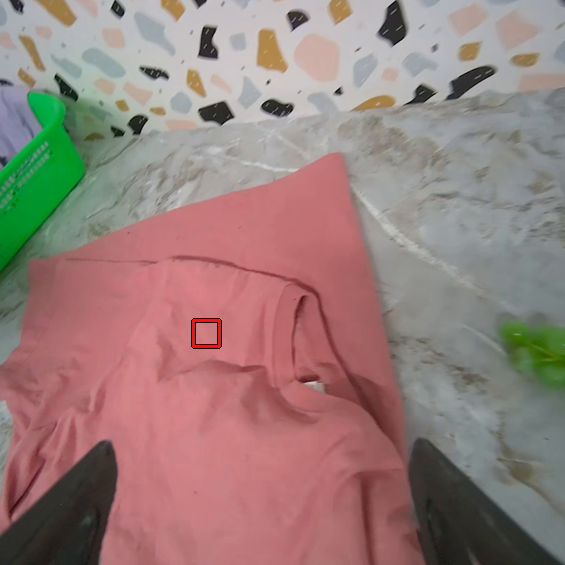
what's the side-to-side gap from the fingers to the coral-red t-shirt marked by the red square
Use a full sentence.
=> Laterally, the coral-red t-shirt marked by the red square lies away from the gripper tips by 5.5 centimeters to the left.
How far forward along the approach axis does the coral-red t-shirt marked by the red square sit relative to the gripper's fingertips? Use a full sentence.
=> The forward offset of the coral-red t-shirt marked by the red square from the gripper's fingertips along the gripper's pointing direction is 21.5 centimeters.
